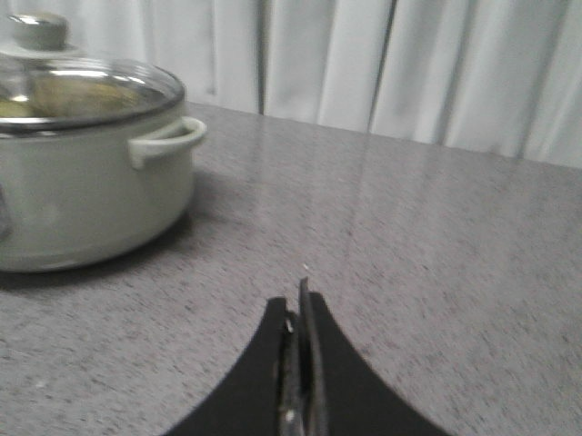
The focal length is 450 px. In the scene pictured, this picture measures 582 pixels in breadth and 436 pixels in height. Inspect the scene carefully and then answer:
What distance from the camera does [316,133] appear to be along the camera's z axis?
0.740m

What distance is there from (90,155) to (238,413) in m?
0.307

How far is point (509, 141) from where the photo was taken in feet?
2.306

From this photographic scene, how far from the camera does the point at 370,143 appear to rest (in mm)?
722

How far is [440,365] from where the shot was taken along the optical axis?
1.093 feet

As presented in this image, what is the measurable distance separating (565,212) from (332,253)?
0.324m

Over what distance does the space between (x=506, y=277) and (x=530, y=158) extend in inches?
14.03

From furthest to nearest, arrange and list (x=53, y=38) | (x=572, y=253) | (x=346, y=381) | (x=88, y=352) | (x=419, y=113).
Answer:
(x=419, y=113)
(x=572, y=253)
(x=53, y=38)
(x=88, y=352)
(x=346, y=381)

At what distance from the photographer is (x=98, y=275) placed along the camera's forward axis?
1.280 feet

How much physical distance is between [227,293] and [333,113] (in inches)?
18.51

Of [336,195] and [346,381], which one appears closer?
[346,381]

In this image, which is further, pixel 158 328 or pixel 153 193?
pixel 153 193

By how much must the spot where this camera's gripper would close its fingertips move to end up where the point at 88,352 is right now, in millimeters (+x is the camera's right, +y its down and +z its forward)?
(-144, 71, 203)

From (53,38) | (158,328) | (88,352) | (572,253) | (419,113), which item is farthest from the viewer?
(419,113)

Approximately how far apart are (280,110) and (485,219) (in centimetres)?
40.9

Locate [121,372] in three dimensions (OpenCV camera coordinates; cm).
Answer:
(-11.3, 11.2, 30.7)

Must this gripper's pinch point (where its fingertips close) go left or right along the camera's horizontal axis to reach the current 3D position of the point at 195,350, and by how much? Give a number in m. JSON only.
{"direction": "left", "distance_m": 0.071}

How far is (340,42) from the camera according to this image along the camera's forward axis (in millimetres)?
706

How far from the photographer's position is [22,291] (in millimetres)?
367

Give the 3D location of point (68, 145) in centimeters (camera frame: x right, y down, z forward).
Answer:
(-15.6, -4.4, 32.1)

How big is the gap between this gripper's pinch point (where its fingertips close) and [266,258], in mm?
315

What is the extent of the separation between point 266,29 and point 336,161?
0.273 m

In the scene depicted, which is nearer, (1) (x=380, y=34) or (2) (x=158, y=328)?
(2) (x=158, y=328)

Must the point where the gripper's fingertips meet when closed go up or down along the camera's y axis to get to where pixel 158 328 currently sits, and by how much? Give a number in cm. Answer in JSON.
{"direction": "down", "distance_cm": 6.0}

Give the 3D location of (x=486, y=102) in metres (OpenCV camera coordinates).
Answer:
(0.301, -0.160, 0.686)

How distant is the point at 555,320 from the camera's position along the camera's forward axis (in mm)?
386

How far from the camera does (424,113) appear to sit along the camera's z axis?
28.57 inches
